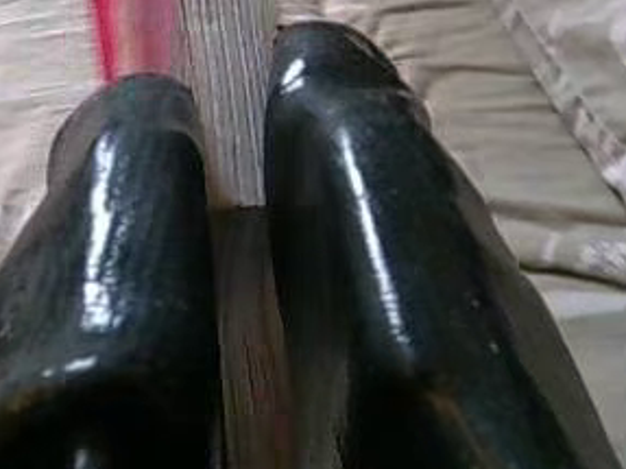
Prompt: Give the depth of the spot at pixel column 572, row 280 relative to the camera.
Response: 502 mm

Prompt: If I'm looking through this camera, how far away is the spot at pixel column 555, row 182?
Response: 552 mm

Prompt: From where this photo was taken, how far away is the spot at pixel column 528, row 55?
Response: 622 mm

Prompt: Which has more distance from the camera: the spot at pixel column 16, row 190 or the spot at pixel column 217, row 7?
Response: the spot at pixel column 16, row 190

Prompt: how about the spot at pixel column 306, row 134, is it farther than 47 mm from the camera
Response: yes

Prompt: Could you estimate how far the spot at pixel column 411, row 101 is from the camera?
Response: 76 mm

